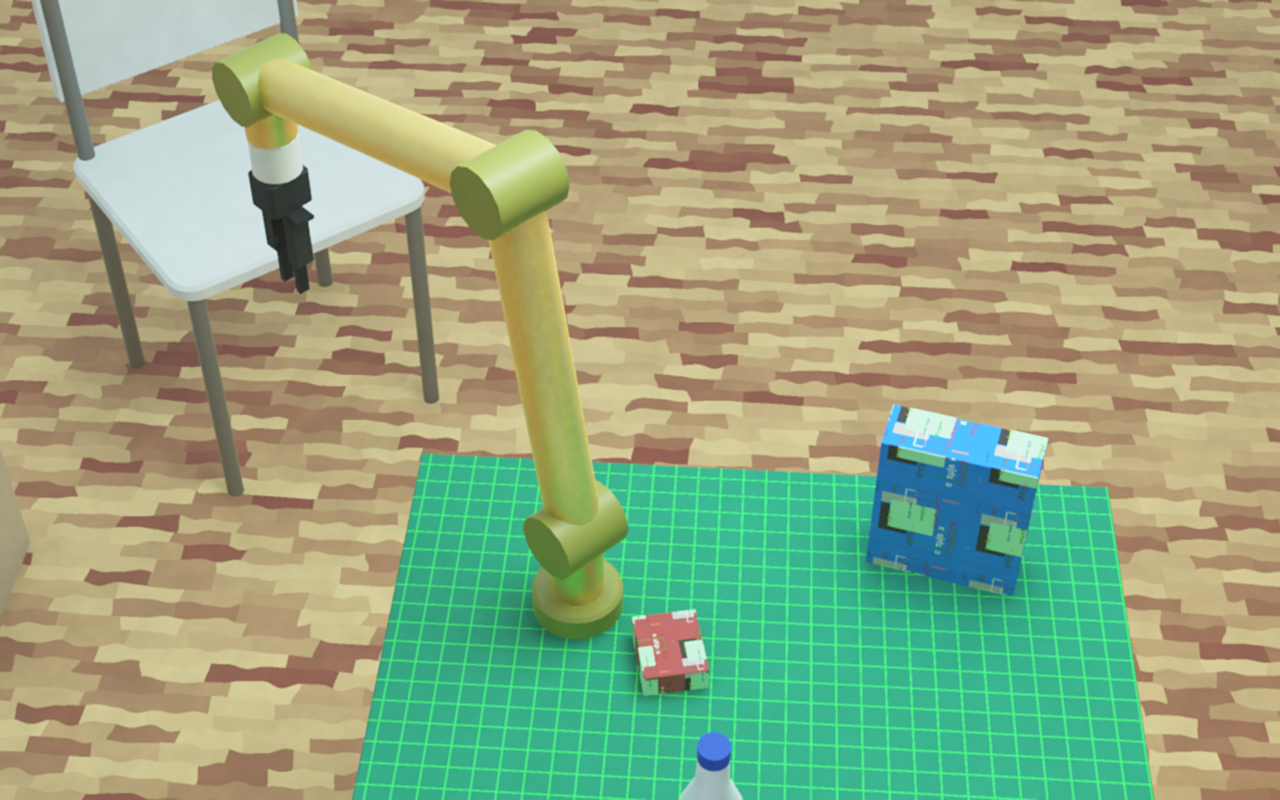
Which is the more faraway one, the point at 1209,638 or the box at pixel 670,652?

the point at 1209,638

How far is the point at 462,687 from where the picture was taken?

2.03 m

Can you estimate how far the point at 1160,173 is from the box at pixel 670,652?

2.20 m

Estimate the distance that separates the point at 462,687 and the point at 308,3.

2.59 m

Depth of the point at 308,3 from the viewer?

4.27 m

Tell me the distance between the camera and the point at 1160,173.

3.85 m

